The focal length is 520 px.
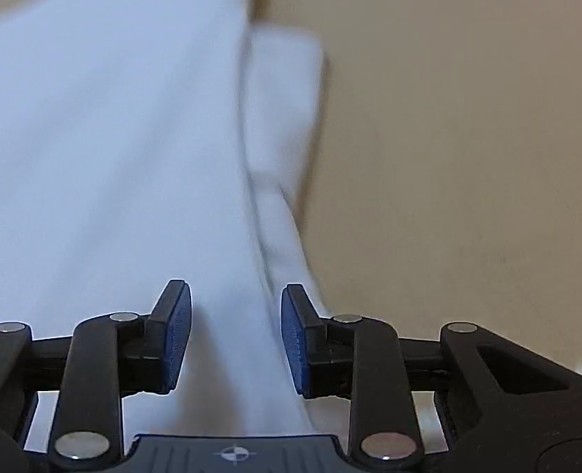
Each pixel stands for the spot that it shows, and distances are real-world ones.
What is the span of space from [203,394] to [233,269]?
0.146 feet

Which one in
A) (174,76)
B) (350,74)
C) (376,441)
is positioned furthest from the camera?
(350,74)

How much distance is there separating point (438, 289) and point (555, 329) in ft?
0.180

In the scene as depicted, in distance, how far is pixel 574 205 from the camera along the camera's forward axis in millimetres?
220

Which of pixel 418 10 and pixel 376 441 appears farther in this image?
pixel 418 10

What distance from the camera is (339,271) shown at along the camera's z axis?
21.9 centimetres

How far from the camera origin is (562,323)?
0.650 feet

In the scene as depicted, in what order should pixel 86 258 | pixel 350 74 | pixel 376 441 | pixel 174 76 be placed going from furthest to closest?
pixel 350 74
pixel 174 76
pixel 86 258
pixel 376 441

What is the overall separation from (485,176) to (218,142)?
124 millimetres

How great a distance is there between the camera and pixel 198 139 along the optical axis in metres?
0.210

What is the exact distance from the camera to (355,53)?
272 millimetres

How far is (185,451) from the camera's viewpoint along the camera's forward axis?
6.4 cm

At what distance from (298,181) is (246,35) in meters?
0.078

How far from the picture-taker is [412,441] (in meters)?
0.067

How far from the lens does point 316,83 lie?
230 millimetres

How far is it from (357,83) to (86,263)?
0.531ft

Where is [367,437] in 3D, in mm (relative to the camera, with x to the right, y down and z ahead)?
(11, 28, 68)

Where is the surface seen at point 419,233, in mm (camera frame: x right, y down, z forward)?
(56, -1, 223)

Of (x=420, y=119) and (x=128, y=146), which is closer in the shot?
(x=128, y=146)

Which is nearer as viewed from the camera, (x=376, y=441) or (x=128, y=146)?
(x=376, y=441)

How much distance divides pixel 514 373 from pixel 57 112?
22.2 centimetres

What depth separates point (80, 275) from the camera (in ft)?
0.616

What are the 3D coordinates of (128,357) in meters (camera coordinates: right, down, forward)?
(-0.031, 0.024, 0.097)
